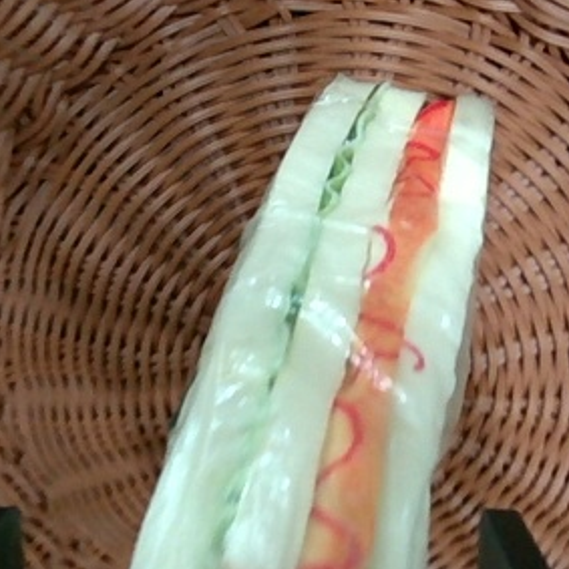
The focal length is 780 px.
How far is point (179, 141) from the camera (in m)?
0.234
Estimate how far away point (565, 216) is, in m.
0.227
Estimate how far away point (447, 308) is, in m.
0.168
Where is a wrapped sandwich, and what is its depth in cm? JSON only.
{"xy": [322, 401], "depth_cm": 14.6}
